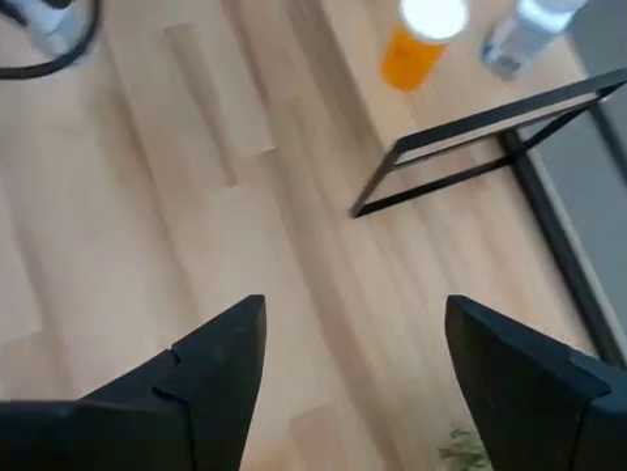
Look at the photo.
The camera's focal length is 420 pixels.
1. I need the actual distance from point (359, 302) to point (402, 157), not the on-screen one. Roughly is fine.
around 0.19m
2. Checking: how far is point (308, 401) from my camera right now? Roughly is fine.
around 0.42m
3. Along the viewing direction, how far away is point (11, 138)? Roughly is fine.
around 0.44m
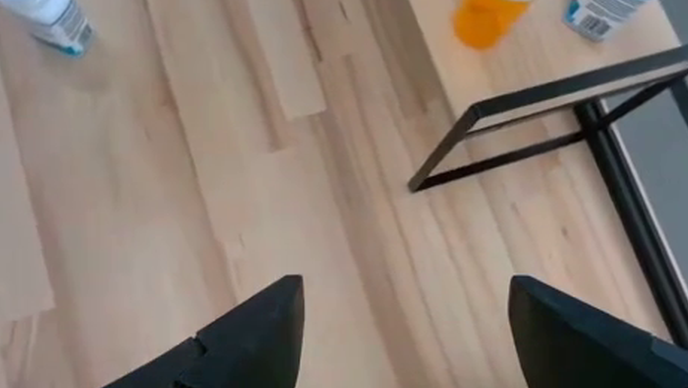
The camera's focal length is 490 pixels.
4. I need the actual distance from point (679, 218) to point (505, 243), not the on-screen one. Roughly is fine.
around 1.30m
5. Checking: how far is point (229, 372) from my camera right now? Roughly is fine.
around 0.06m
6. Along the viewing direction, how far away is point (233, 91)? Roughly is fine.
around 0.47m
